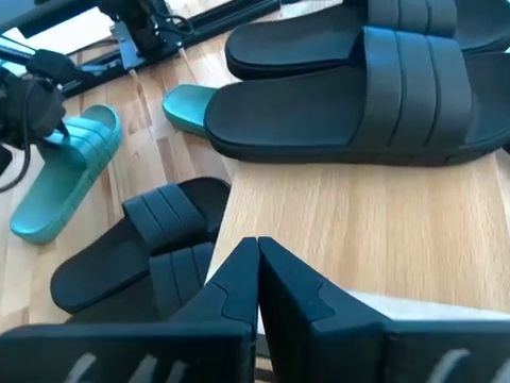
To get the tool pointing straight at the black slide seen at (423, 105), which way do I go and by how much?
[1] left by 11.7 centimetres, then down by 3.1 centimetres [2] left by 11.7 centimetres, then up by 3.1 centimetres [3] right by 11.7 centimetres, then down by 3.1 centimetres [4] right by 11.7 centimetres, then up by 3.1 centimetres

[4]

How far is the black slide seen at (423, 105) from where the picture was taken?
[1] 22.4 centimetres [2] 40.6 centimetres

[1]

